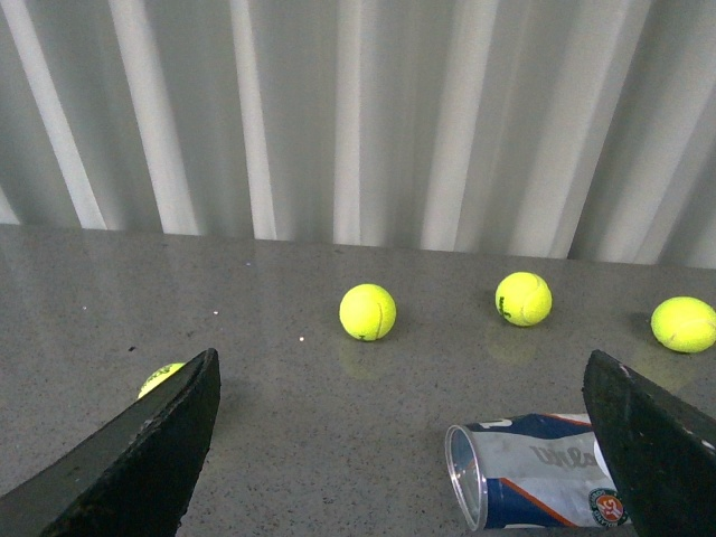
Prompt: Measured only along the gripper's pointing direction, how far away from the fingertips is the can at (x=528, y=470)?
Response: Around 12.0 cm.

Prompt: Give the lateral move that would center the gripper on the can at (x=528, y=470).
Response: 10.9 cm right.

